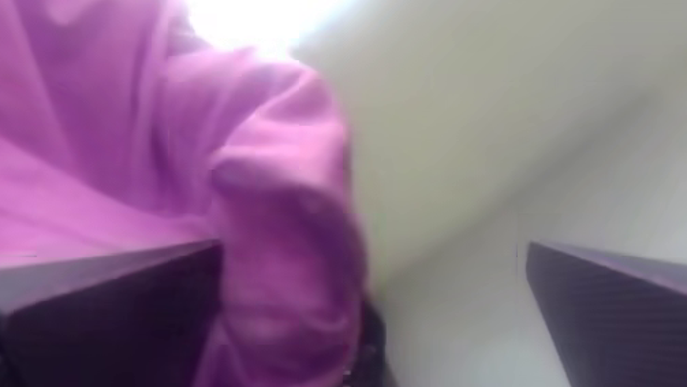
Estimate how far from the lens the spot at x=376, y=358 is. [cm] 152.9 cm
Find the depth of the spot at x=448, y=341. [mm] 1433 mm
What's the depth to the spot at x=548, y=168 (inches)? 48.4 in
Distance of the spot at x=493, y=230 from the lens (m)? 1.365 m
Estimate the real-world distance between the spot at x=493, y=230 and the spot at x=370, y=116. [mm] 763 mm
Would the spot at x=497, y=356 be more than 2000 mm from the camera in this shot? No
